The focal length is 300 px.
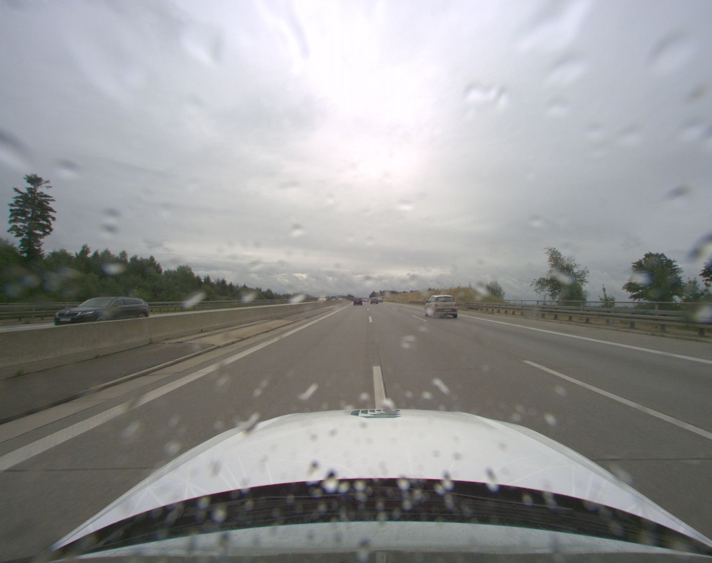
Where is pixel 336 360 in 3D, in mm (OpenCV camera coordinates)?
(-455, 1931, 7389)

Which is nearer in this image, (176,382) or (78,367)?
(176,382)

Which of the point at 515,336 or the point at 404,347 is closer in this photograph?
the point at 404,347

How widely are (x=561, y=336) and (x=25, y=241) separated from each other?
81207mm

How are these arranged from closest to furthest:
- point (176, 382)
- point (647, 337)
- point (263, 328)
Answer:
1. point (176, 382)
2. point (647, 337)
3. point (263, 328)

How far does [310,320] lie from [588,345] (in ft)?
53.7

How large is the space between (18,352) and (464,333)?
1256cm

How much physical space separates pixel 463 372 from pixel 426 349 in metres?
2.68

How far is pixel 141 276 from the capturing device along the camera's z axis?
70672mm

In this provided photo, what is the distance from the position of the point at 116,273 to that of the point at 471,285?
72.7 meters

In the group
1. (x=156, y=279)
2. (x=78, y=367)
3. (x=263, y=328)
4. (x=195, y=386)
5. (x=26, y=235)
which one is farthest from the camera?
(x=156, y=279)

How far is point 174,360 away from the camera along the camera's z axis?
25.7 ft

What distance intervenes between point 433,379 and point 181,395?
4214 millimetres

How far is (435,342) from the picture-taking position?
9.88 metres

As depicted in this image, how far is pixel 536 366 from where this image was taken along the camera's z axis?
620cm

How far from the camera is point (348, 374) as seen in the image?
237 inches

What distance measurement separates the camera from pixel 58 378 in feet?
20.2

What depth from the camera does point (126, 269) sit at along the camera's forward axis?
6996 centimetres

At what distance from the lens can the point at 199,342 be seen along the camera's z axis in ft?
33.8

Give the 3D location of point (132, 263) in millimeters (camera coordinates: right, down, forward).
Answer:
(-48728, -3799, 69382)

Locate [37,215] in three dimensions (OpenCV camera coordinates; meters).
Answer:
(-55.74, -11.34, 56.88)

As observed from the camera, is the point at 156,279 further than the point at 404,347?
Yes

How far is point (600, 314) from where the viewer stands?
14.0 metres
